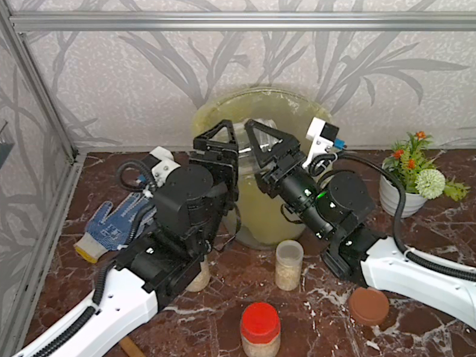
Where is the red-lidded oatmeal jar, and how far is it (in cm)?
(260, 324), 78.0 cm
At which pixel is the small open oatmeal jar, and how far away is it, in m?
(289, 262), 0.916 m
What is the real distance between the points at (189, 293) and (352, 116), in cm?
62.9
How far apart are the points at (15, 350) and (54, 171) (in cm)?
49.8
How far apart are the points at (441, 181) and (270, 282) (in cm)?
43.1
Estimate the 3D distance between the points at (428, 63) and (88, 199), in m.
0.909
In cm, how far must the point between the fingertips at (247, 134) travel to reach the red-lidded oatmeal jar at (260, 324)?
33.4
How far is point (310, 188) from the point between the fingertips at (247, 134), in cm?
13.9
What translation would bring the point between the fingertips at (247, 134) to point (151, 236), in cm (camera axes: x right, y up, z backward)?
-11.9, -15.0, 13.5
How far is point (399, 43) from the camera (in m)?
1.033
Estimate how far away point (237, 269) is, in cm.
99.9
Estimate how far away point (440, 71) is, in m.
1.092
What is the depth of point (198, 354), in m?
0.876
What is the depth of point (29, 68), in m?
1.026
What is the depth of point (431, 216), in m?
1.094
